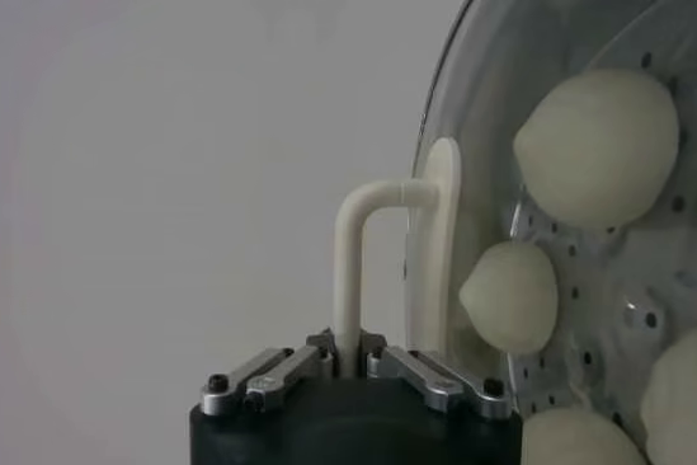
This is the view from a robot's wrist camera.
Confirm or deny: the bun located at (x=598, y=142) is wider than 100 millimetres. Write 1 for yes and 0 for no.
0
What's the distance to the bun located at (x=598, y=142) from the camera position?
17.3 centimetres
